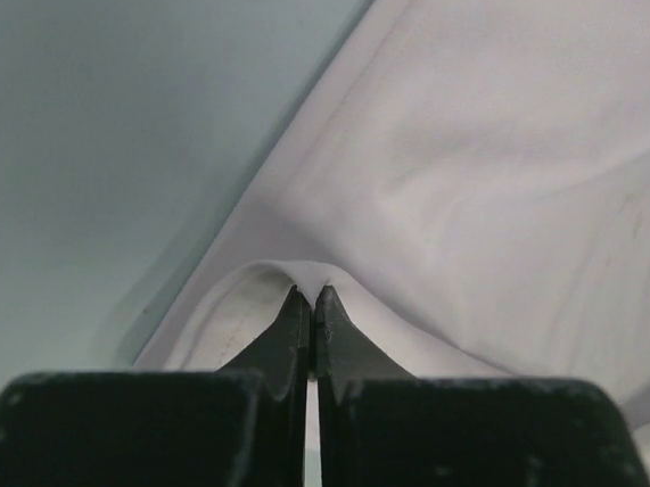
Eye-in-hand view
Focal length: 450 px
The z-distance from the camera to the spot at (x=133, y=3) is 11.6 centimetres.
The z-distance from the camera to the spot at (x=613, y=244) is 26.8 centimetres.
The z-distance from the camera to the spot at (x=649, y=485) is 3.1 centimetres.
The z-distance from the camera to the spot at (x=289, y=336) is 9.9 centimetres.
